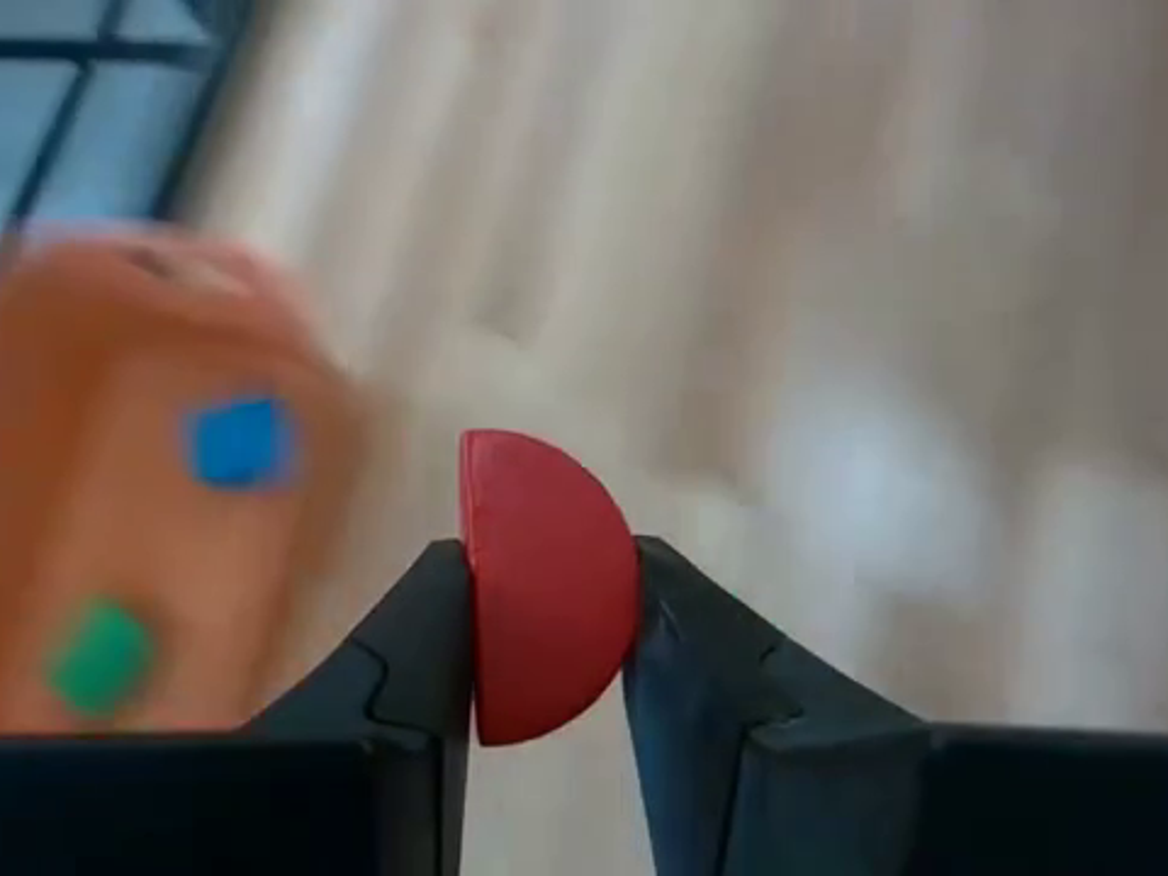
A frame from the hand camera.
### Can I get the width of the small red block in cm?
2

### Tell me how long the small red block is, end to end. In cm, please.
4

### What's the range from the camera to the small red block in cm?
9

